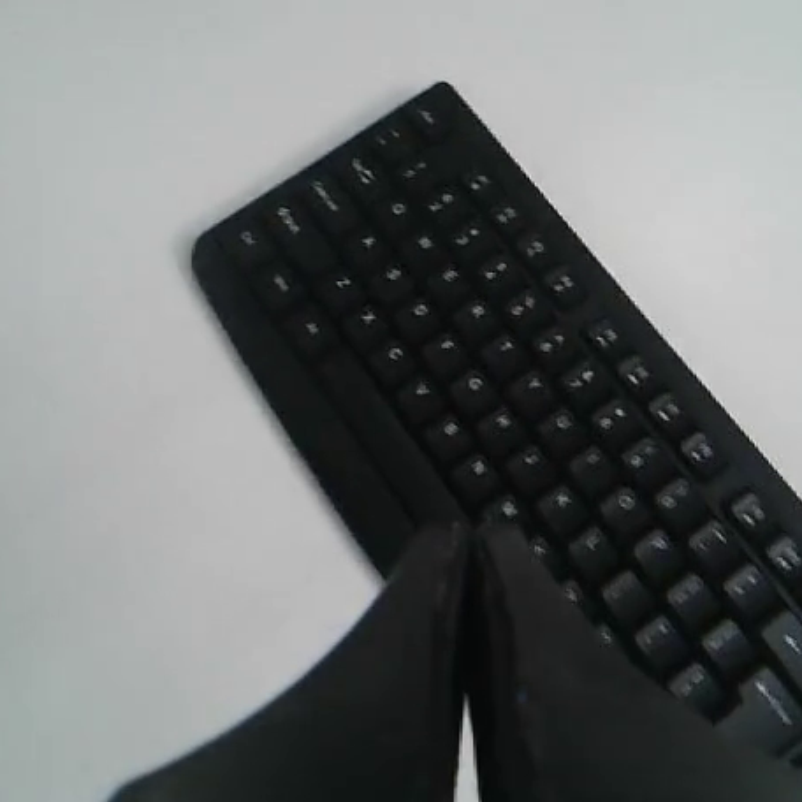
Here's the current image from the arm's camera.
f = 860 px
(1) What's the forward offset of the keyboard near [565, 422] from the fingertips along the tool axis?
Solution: Looks like 0.208m.
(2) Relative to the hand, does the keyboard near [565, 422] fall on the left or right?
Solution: From what I can see, right.
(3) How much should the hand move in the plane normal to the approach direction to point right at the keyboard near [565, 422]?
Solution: Move 0.043m to the right and 0.056m down.
